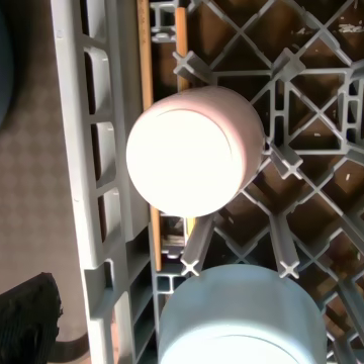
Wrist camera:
the upturned light-blue bowl at (238, 318) vs the pale pink cup at (195, 152) closer to fingers ... the pale pink cup
